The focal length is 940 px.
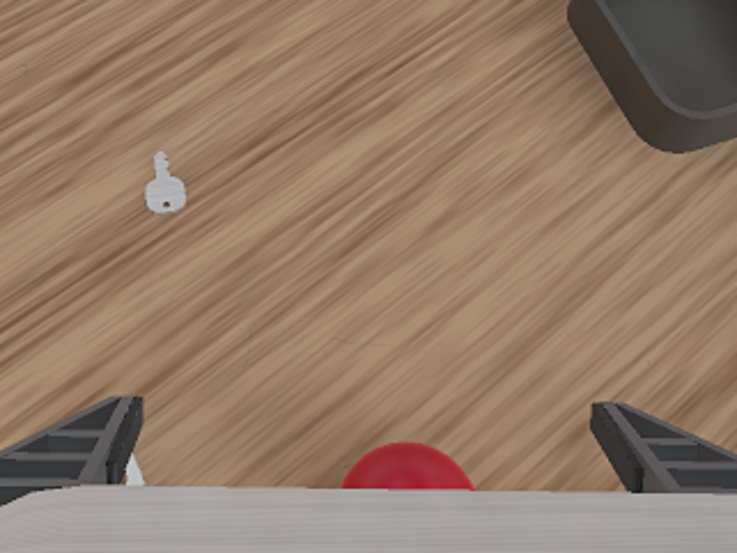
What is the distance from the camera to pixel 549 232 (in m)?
0.548

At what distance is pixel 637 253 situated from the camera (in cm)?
54.7

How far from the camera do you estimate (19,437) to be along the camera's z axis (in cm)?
47.5

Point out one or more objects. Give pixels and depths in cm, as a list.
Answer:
- tray (701, 37): 61.0 cm
- key (164, 189): 53.3 cm

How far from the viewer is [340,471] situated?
0.484 metres

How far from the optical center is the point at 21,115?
0.548 metres

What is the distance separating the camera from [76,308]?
0.504 m

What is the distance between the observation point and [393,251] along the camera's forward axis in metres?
0.534
